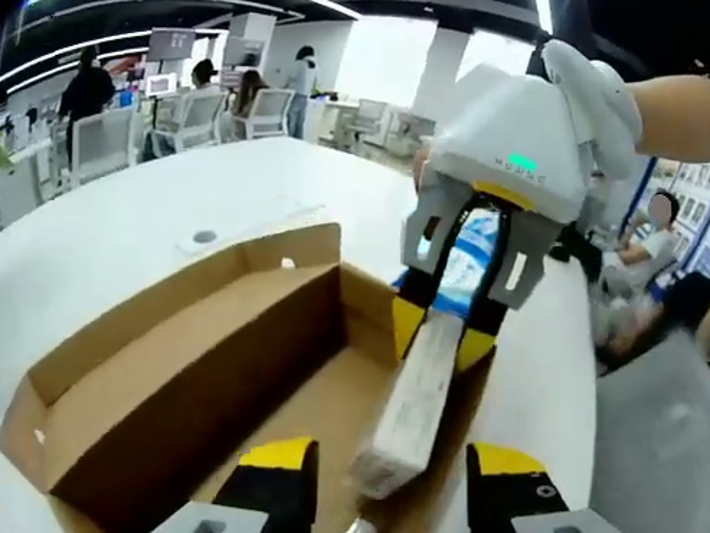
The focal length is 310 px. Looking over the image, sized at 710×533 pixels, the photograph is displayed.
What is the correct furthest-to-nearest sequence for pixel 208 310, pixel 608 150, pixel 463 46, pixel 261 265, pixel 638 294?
pixel 463 46 > pixel 638 294 > pixel 261 265 > pixel 208 310 > pixel 608 150

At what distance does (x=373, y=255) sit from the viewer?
18.70 inches

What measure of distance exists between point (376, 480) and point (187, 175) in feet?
2.545

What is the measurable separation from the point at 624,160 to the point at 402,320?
157mm

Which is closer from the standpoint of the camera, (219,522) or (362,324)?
(219,522)

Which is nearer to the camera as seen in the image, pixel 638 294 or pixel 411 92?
pixel 638 294

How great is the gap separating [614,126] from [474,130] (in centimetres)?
5.7

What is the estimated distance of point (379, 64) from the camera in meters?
4.315

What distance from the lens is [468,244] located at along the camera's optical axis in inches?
18.69

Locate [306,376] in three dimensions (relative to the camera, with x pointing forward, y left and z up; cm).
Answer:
(26.7, 4.7, -10.0)

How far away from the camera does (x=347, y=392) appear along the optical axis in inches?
10.24

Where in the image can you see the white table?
(133, 226)

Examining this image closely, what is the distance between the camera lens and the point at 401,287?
188 millimetres

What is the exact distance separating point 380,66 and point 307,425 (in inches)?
212.92

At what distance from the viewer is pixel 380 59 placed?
168.26 inches

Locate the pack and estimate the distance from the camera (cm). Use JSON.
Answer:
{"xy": [414, 399], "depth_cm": 14.4}

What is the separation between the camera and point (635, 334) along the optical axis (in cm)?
75.9

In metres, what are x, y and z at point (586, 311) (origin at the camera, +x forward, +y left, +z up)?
(0.469, -0.453, -0.078)

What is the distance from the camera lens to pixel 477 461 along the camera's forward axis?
0.261 ft
